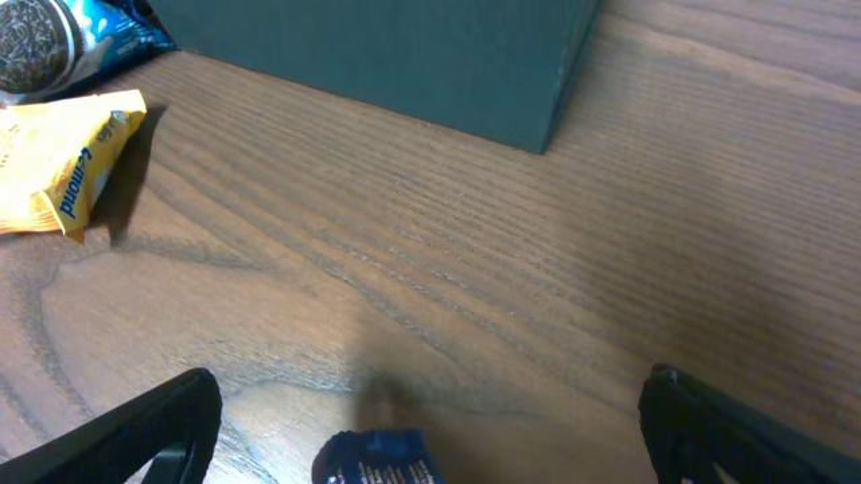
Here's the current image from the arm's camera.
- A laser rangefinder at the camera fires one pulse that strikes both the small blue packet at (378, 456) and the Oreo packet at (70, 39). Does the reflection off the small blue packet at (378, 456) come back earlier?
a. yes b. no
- a
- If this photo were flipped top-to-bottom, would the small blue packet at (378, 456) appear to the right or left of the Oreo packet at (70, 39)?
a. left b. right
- b
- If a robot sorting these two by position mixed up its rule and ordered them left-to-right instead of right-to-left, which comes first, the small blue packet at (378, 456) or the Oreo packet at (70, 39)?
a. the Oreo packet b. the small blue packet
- a
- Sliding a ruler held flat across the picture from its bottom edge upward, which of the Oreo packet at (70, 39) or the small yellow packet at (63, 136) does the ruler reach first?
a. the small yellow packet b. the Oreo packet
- a
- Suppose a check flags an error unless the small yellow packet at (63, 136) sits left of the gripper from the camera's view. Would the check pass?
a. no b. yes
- b
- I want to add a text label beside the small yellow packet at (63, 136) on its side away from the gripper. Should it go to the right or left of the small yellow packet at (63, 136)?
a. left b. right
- a
